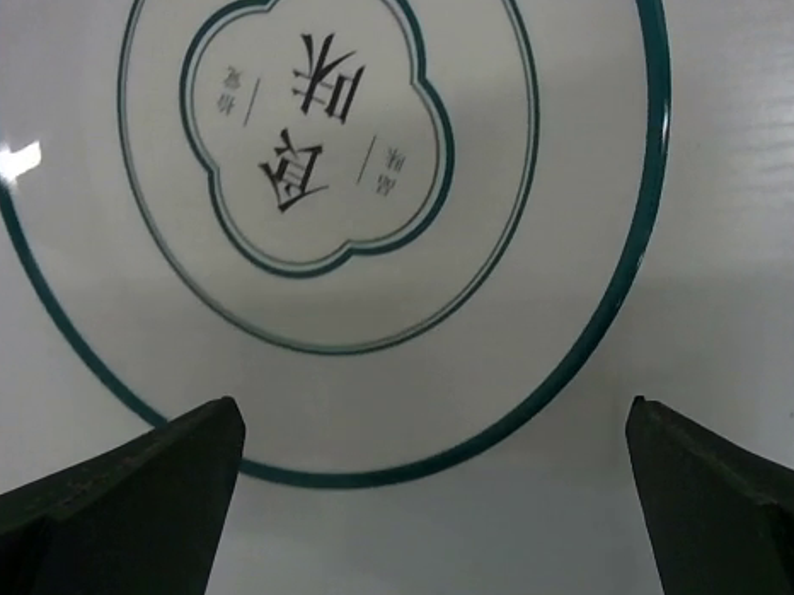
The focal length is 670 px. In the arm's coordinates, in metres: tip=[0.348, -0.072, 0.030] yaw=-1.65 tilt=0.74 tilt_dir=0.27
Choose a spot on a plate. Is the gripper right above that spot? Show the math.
Plate: at (327, 173)
Where the gripper would land: (463, 386)
Gap right in the image: about -0.034 m
Gap up in the image: about 0.054 m
Image right, in the arm's axes = (cos(yaw), sin(yaw)) = (cos(-1.65), sin(-1.65)) = (-0.079, -0.997)
Image up, in the arm's axes = (-sin(yaw), cos(yaw)) = (0.997, -0.079)
Move = gap right * image right + gap up * image up = -0.034 * (-0.079, -0.997) + 0.054 * (0.997, -0.079) = (0.057, 0.030) m
New position = tip + move = (0.348, -0.072) + (0.057, 0.030) = (0.405, -0.042) m
Length of the move = sqrt(0.057^2 + 0.030^2) = 0.064 m
Lined up (within 0.02 m)? 0.064 >= 0.02, so no
